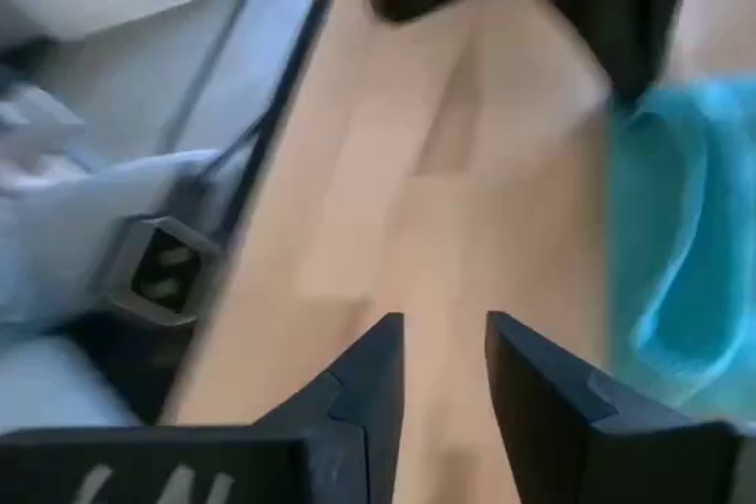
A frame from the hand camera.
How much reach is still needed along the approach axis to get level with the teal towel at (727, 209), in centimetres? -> The teal towel at (727, 209): 6.1 centimetres.
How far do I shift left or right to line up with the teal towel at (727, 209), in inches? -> About 4.2 inches to the right, I think.
